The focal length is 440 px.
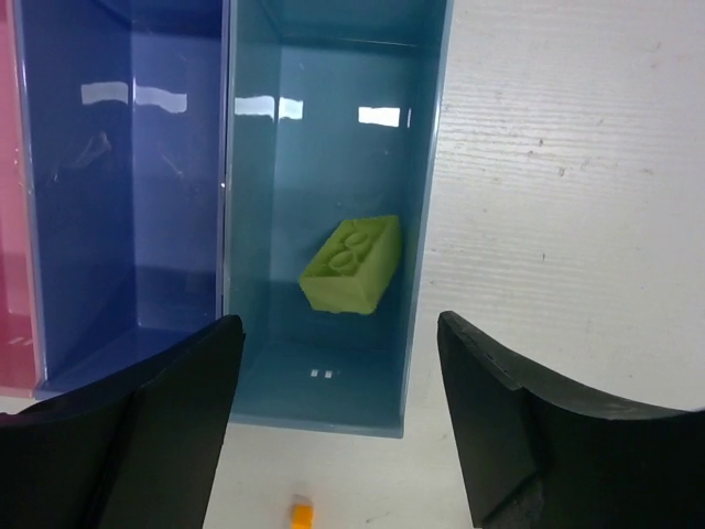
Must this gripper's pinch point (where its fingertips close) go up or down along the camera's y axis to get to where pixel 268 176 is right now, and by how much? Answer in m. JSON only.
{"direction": "up", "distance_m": 0.063}

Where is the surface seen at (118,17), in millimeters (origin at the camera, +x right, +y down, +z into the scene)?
(-109, -116, 199)

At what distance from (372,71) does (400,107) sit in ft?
0.07

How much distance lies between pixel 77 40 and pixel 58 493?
186mm

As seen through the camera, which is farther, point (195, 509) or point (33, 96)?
point (33, 96)

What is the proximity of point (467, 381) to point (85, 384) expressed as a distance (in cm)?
16.0

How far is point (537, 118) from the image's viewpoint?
21.7cm

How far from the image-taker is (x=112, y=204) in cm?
21.2

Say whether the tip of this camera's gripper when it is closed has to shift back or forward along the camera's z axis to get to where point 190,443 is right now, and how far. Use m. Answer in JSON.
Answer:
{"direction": "back", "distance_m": 0.046}

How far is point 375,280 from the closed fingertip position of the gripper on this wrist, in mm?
44

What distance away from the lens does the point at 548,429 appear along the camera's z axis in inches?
2.57

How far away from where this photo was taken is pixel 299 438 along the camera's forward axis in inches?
10.09

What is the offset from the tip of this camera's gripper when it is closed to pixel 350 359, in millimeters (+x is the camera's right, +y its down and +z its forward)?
(3, 29, 79)

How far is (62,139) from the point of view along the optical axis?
17.3cm

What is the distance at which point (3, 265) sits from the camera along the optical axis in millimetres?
238

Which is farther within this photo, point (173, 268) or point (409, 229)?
point (173, 268)

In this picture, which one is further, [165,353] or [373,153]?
[373,153]

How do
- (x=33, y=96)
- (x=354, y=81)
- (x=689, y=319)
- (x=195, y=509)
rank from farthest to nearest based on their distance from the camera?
1. (x=689, y=319)
2. (x=354, y=81)
3. (x=33, y=96)
4. (x=195, y=509)

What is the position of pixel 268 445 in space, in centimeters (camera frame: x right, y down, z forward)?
(-5.1, 10.6, 25.8)

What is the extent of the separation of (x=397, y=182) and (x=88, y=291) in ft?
0.51

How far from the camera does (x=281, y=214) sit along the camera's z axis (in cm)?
22.7

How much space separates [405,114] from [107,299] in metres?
0.17

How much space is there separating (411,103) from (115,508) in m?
0.20

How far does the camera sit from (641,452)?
48 mm

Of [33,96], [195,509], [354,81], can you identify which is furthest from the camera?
[354,81]

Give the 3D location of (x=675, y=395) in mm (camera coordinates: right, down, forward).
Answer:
(182, 72, 244)

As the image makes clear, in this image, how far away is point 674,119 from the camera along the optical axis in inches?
8.48
